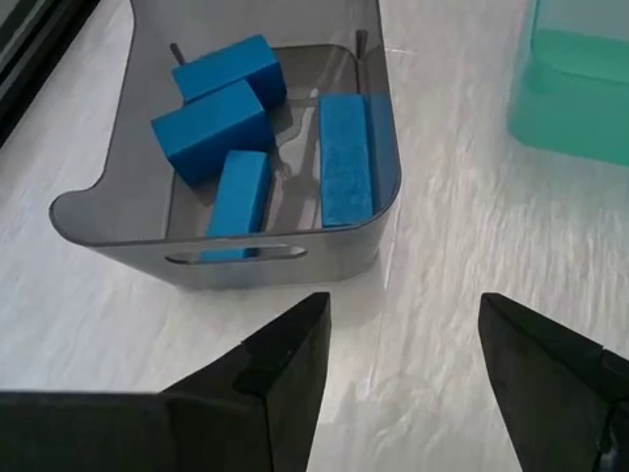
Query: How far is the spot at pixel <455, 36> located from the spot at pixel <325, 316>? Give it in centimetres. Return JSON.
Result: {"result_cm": 28.3}
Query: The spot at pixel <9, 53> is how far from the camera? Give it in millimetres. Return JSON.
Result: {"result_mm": 315}
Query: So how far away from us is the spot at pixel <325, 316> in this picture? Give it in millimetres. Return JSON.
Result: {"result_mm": 97}
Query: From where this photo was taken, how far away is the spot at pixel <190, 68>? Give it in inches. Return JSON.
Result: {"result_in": 10.5}
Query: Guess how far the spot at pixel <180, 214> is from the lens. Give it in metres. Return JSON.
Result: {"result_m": 0.260}
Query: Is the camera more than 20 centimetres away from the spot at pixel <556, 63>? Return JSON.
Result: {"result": true}
